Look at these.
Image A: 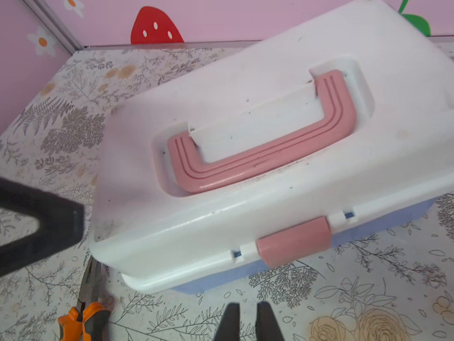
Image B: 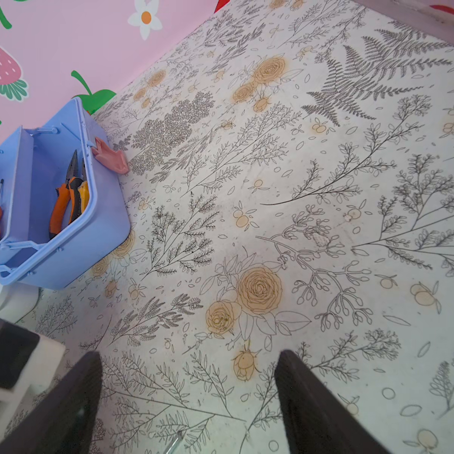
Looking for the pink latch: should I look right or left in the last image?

left

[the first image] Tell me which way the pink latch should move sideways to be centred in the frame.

left

